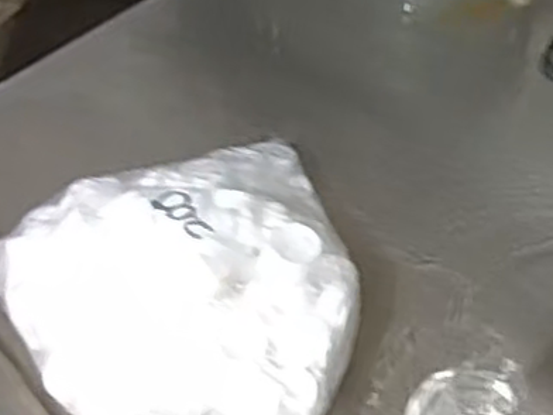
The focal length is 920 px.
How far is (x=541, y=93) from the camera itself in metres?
0.78

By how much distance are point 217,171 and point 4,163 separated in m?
0.18

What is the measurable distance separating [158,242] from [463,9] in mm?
435

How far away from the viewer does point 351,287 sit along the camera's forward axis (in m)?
0.54

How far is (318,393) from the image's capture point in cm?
51.2

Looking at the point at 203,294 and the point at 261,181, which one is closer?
the point at 203,294

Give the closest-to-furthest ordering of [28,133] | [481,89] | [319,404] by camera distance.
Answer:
[319,404], [28,133], [481,89]

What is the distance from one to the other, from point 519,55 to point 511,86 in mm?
29

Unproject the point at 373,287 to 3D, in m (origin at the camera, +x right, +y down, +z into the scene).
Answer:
(0.063, 0.052, 0.599)

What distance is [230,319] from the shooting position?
20.43 inches

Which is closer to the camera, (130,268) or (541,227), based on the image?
(130,268)

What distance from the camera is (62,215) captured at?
555 millimetres

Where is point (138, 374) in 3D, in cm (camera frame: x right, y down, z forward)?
(-7.6, 9.3, 51.7)

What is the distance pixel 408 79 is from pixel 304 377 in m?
0.45

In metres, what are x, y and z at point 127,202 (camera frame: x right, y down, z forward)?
(-0.090, -0.003, 0.558)

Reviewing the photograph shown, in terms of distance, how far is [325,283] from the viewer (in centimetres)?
53.9

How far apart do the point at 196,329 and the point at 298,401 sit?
6.9 cm

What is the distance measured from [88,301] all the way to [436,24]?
469 mm

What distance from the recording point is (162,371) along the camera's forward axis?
516mm

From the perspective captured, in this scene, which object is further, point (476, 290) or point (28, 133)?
point (28, 133)

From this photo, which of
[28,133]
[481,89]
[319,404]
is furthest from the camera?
[481,89]

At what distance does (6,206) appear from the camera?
67.4 centimetres

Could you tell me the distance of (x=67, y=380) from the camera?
530mm
